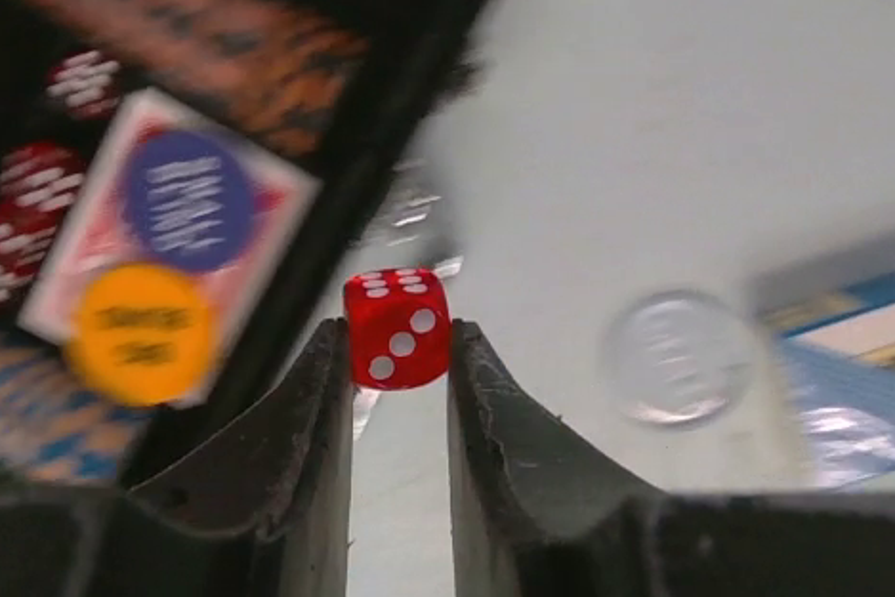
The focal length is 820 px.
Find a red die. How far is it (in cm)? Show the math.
Location: (397, 315)
Edge pixels: (393, 272), (405, 387)
Size in pixels = √((405 − 393)² + (387 − 272)²) = 116 px
Physical size ≈ 2.1 cm
Distance = focal length × physical size ÷ size in pixels = 820 × 2.1 ÷ 116 = 14.8 cm
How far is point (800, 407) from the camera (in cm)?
28.8
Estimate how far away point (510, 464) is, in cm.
8.2
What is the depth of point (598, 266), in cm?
30.0
